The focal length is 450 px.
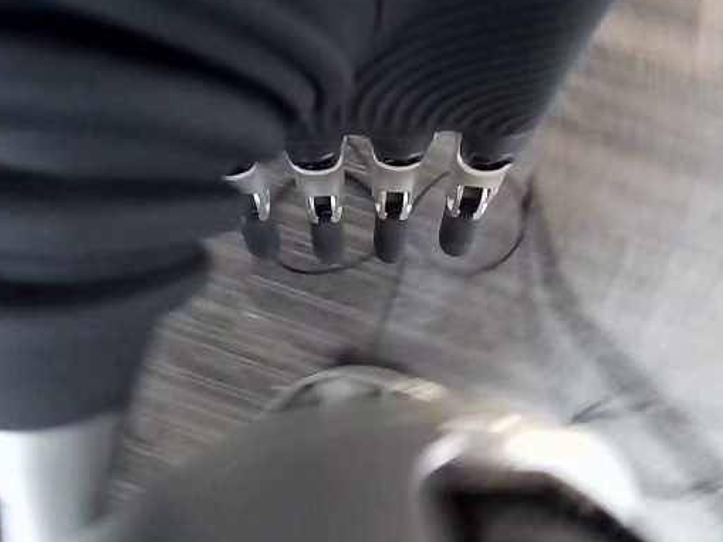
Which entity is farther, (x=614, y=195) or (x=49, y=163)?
(x=614, y=195)

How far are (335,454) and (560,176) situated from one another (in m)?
0.488

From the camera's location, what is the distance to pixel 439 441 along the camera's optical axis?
0.165m

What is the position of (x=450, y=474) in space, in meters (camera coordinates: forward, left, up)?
(0.162, -0.034, -0.077)

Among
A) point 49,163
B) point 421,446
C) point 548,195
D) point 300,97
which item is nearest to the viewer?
point 49,163

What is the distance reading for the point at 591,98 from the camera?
532 millimetres

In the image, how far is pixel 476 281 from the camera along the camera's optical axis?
0.538 m

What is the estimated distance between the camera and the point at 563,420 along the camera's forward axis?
1.773ft

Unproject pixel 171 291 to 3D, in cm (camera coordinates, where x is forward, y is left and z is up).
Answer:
(7.3, 3.1, -0.4)

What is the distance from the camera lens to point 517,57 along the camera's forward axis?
80 mm

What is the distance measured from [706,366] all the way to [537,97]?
612mm

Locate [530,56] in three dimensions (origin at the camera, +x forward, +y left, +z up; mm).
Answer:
(80, -28, 35)

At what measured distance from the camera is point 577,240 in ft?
1.766

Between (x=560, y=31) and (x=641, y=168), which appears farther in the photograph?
(x=641, y=168)

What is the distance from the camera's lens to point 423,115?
0.094 metres

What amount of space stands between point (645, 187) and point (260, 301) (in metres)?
0.468

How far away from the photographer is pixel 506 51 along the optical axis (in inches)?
3.08

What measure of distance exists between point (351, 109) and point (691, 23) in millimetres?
622

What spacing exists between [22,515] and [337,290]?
1.500 feet

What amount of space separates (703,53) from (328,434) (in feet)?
2.045

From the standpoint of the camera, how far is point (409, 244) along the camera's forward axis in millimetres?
537

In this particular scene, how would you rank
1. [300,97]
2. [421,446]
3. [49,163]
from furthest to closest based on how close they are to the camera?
[421,446] → [300,97] → [49,163]
